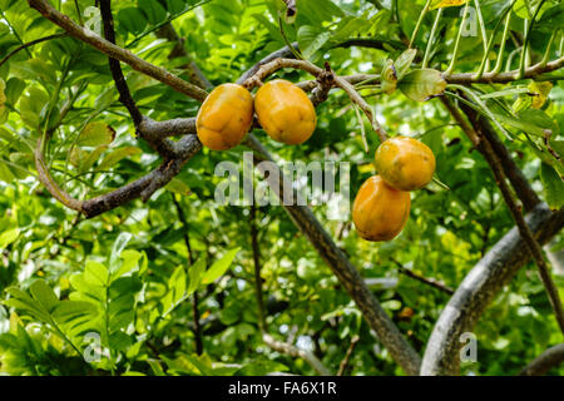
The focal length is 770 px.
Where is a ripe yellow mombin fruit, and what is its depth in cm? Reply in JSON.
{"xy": [224, 117], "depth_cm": 58.3}
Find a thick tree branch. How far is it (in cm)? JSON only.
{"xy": [144, 181], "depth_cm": 66.0}
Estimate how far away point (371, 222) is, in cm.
59.7
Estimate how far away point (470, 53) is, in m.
0.74
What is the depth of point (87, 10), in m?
0.71
